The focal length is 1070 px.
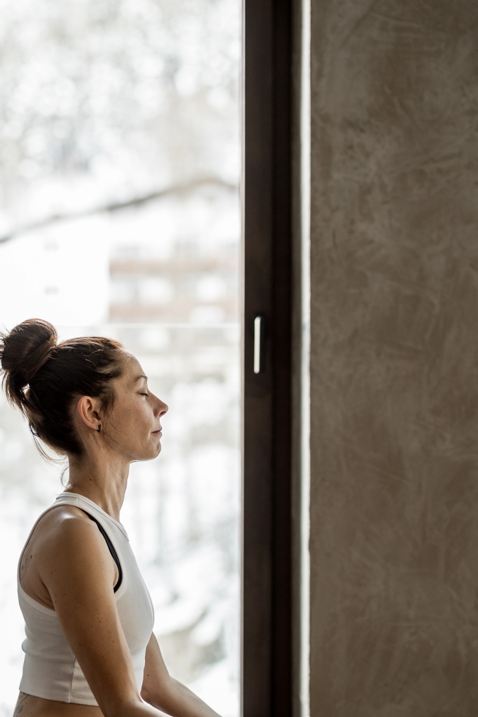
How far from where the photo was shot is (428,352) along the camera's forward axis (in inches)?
107

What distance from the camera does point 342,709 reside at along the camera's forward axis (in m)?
2.58

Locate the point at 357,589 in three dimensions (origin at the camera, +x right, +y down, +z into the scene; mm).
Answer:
(292, 569, 2624)

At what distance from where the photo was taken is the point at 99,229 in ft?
9.48

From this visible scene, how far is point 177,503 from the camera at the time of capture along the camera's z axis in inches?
111

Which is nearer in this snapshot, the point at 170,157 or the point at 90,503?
the point at 90,503

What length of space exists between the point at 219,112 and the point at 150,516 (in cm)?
111

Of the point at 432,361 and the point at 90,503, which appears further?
the point at 432,361

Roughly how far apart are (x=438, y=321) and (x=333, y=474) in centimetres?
47

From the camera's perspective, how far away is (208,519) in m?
2.83

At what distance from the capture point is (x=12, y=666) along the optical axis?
2.74 m

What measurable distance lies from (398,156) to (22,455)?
4.08 ft

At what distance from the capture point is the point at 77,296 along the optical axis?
2.86 metres

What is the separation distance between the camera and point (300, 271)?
283cm

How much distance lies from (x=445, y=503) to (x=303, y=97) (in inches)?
43.4

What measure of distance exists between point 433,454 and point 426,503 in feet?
0.41

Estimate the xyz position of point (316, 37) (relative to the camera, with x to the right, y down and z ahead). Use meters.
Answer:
(0.19, -0.81, 2.78)

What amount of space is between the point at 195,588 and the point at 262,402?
0.53 meters

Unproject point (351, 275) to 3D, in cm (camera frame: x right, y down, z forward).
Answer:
(28, -21, 271)

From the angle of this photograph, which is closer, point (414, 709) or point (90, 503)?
point (90, 503)

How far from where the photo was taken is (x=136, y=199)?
2.90 metres
